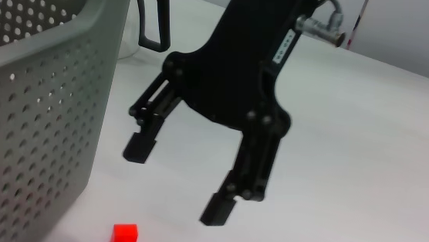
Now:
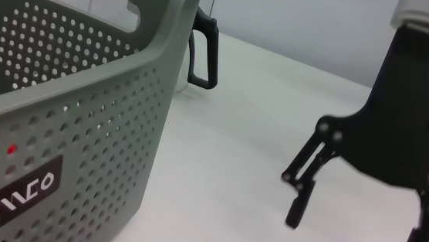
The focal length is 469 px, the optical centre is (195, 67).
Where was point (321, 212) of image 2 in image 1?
[277, 174]
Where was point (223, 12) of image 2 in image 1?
out of view
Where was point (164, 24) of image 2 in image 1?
out of view
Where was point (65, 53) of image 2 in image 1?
out of view
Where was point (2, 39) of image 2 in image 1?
out of view
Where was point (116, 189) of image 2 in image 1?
[55, 172]
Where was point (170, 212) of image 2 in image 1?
[120, 186]
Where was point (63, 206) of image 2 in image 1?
out of view
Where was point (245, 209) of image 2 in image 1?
[200, 177]
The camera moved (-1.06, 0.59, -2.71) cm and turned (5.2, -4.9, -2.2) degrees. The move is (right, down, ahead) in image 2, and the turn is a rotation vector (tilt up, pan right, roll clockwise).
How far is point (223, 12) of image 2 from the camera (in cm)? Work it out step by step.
Match in image 1: out of view, so can't triangulate
Estimated depth: about 98.9 cm
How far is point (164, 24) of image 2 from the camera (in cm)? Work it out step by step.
Match in image 1: out of view, so can't triangulate
Estimated depth: about 27.7 cm
